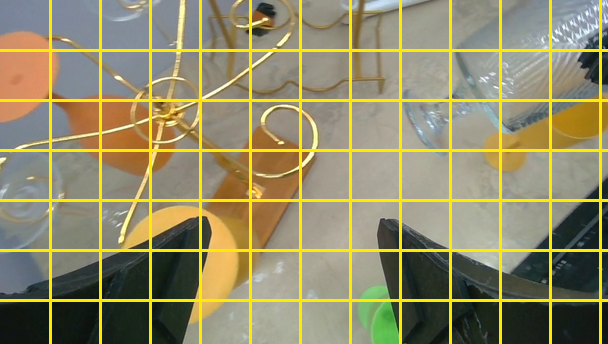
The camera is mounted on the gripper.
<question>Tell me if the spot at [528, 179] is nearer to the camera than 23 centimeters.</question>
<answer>no</answer>
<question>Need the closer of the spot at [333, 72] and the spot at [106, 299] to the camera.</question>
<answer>spot at [106, 299]</answer>
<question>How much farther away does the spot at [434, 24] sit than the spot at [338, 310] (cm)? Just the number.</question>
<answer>13.6</answer>
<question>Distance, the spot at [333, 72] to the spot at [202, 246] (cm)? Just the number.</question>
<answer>53.5</answer>
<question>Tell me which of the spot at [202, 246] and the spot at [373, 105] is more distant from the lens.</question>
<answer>spot at [373, 105]</answer>
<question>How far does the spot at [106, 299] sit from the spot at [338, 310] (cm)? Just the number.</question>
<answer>47.2</answer>
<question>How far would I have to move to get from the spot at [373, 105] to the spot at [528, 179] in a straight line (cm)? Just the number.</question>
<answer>30.1</answer>
